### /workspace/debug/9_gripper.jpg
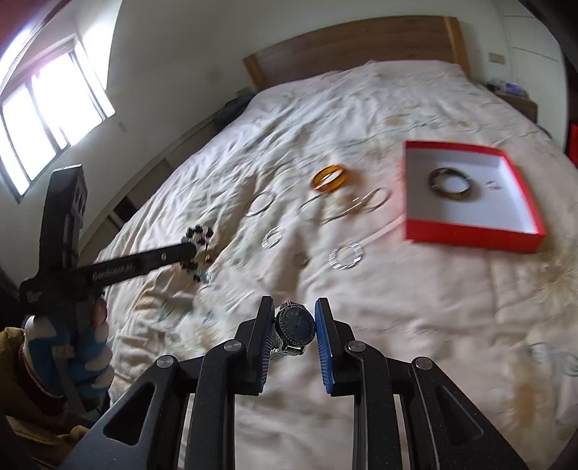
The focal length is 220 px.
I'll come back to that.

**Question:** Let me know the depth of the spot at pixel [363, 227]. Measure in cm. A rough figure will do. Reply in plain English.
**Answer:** Depth: 31 cm.

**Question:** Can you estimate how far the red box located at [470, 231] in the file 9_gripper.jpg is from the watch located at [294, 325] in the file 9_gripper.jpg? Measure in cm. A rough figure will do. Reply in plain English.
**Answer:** Estimated: 22 cm.

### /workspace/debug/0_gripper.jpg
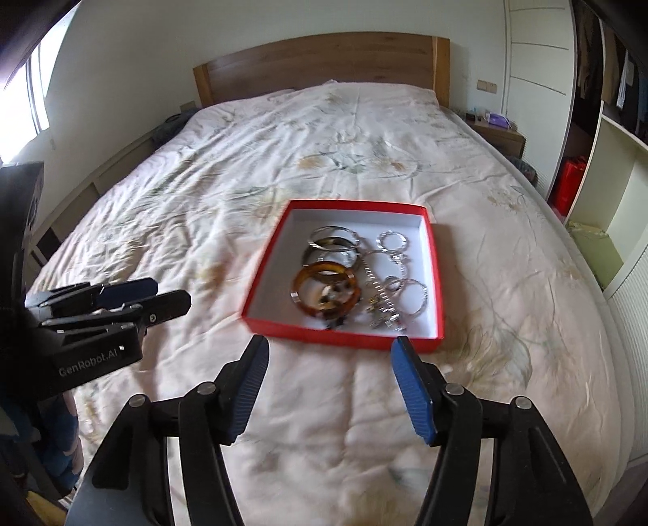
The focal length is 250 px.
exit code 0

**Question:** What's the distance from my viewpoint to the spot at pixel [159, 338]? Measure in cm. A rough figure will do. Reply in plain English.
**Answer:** About 28 cm from the camera.

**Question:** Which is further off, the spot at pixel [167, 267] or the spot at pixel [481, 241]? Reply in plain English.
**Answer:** The spot at pixel [167, 267] is farther.

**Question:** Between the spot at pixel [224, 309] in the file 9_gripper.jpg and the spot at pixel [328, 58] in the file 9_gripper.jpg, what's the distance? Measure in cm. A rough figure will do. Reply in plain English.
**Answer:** The distance is about 191 cm.

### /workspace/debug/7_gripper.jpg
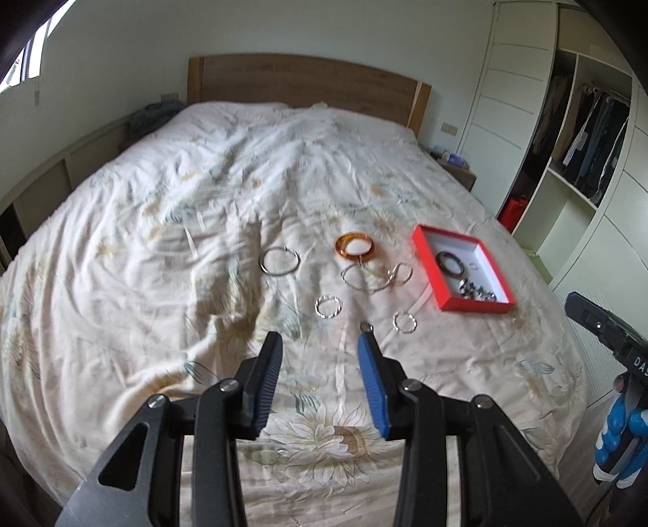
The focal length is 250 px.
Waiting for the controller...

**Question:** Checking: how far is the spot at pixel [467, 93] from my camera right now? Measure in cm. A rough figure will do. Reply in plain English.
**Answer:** Looks like 146 cm.

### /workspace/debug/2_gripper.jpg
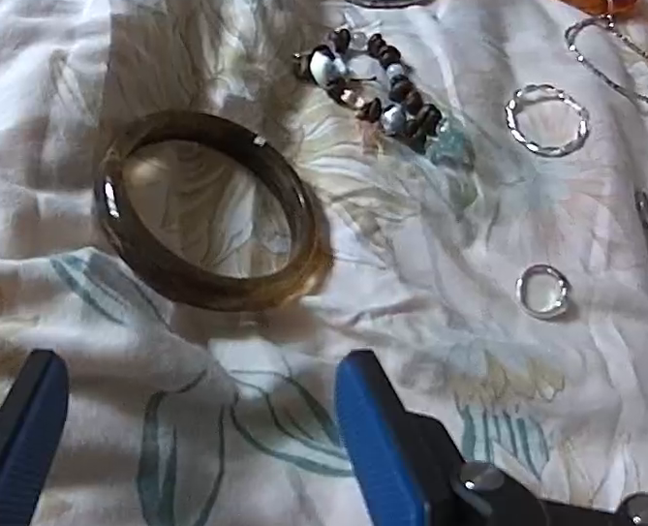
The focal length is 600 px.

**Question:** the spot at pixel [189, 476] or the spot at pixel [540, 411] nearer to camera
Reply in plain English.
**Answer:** I'd say the spot at pixel [189, 476].

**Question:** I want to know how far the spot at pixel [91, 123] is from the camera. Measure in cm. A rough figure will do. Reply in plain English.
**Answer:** Its depth is about 17 cm.

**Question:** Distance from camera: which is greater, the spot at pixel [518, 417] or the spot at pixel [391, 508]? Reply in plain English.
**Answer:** The spot at pixel [518, 417] is further.

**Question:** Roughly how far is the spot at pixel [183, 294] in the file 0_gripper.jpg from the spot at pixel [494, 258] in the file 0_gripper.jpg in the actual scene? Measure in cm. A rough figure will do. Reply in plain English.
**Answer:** That's roughly 35 cm.

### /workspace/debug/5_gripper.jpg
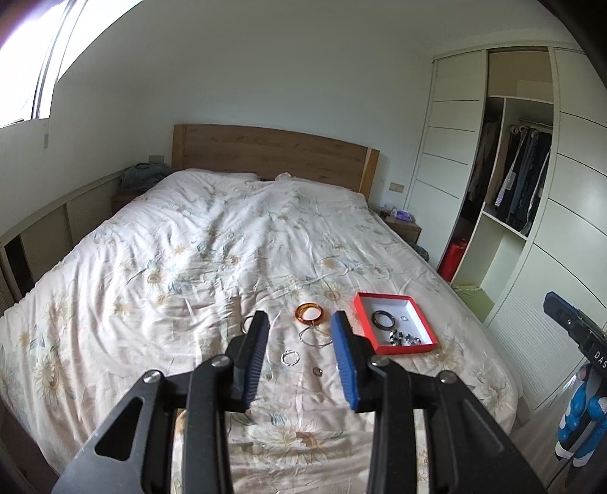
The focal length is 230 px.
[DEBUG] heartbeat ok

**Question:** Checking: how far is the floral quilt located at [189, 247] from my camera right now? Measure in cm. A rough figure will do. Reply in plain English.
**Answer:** Close to 78 cm.

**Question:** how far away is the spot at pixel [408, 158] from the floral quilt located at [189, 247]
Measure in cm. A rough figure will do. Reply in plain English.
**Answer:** Roughly 220 cm.

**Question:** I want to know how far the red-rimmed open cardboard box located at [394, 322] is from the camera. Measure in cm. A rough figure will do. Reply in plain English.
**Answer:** Close to 62 cm.

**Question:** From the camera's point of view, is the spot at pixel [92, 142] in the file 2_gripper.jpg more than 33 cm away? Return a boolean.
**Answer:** false

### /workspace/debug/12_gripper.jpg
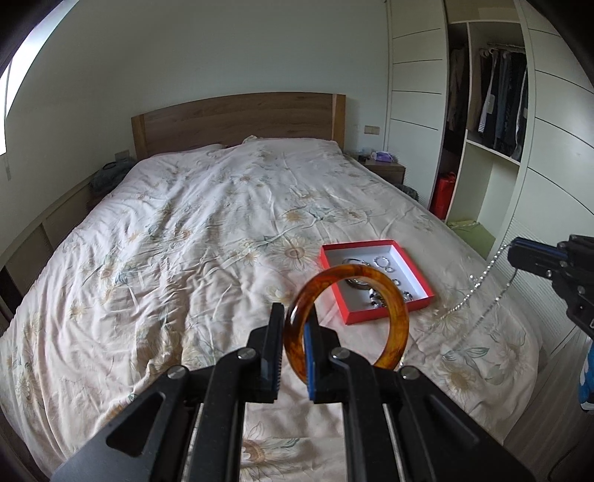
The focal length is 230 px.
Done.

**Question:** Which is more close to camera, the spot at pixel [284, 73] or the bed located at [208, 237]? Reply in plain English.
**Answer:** It's the bed located at [208, 237].

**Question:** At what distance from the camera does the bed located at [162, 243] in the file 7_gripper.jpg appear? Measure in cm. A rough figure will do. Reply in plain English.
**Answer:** Roughly 38 cm from the viewpoint.

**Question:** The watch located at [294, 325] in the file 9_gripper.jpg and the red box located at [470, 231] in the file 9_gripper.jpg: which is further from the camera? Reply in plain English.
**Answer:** Farther: the red box

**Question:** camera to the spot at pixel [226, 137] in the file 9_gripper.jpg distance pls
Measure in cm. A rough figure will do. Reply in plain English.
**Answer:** 105 cm or so.

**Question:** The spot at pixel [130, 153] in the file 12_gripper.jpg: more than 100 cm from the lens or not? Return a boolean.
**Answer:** true

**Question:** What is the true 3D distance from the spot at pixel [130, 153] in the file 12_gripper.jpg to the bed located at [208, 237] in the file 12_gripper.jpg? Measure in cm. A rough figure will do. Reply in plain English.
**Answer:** They're about 176 cm apart.

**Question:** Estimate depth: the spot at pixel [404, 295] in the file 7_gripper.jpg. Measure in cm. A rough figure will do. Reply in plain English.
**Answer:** Maybe 42 cm.

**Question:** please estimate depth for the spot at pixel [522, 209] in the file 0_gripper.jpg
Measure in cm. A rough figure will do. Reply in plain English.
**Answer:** It's roughly 35 cm from the lens.

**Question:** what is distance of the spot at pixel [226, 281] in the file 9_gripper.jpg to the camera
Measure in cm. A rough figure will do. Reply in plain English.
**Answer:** It's 34 cm away.

